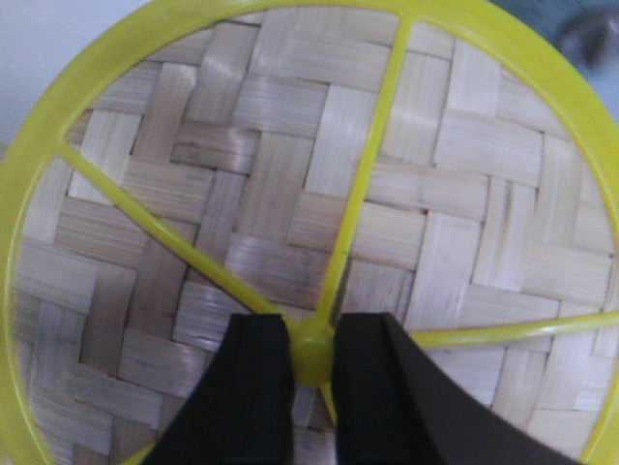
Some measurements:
the surface at (587, 363) z distance from camera (centimeters):
12.4
real distance the surface at (126, 401) to the surface at (19, 255) (centimeters):
5.0
the surface at (19, 255) depth from viewpoint (centimeters):
13.2
the surface at (126, 401) distance from lens (centimeters):
12.4
